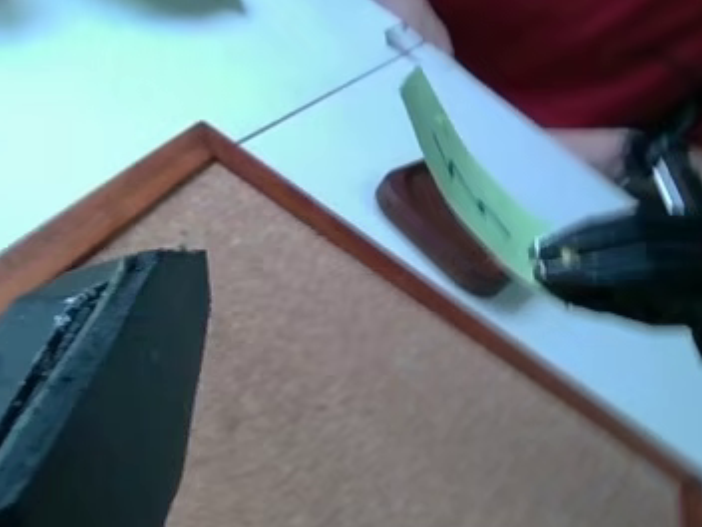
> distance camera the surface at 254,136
It's 16.1 in away.
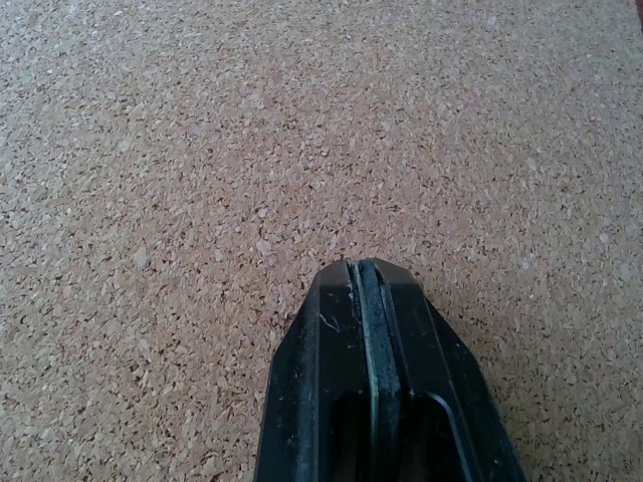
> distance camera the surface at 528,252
It's 4.5 in away.
